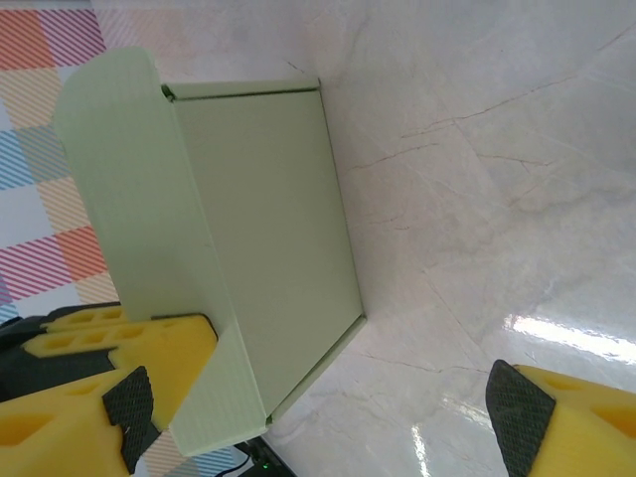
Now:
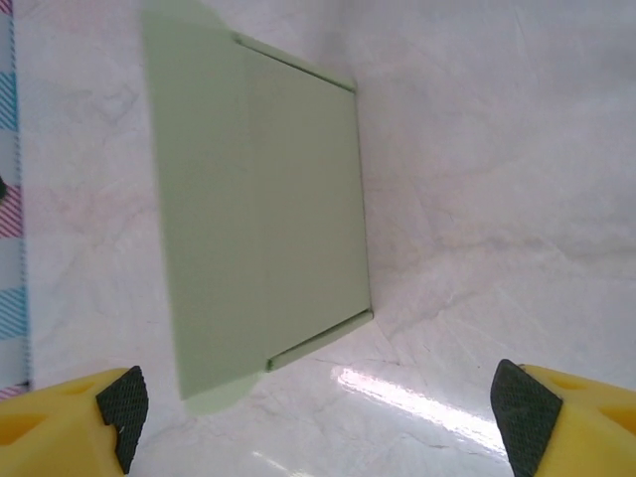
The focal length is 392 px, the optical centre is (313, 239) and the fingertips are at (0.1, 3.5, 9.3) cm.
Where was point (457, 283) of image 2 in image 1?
[554, 264]
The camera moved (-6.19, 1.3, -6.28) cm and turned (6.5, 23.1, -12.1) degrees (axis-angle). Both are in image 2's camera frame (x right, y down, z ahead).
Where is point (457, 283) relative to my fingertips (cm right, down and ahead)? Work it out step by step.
In image 1: (554, 264)
Lens distortion: small
With the camera's turn undone = (554, 264) rotated by (-6.5, -23.1, 12.1) degrees = (361, 332)
Parallax in x = 361 - 457 = -96 px
Pixels from centre = 361 - 313 = 48 px
Depth = (focal length * move right - pixels from centre * move ahead) / parallax = (392 * (-6.19) - 48 * (-6.28)) / (-96) = (-2426.48 - (-301.44)) / (-96) = -2125.04 / (-96) = 22.1 cm
Right of the camera = (x - centre x) * depth / focal length = (457 - 313) * 22.1 / 392 = 8.1 cm
Down from the camera = (y - centre y) * depth / focal length = (283 - 239) * 22.1 / 392 = 2.5 cm
Offset = (right, down, depth) - fingertips = (8.1, 2.5, 22.1) - (0.1, 3.5, 9.3) = (8.0, -1.0, 12.8) cm
Would the fingertips close on that exact spot? no
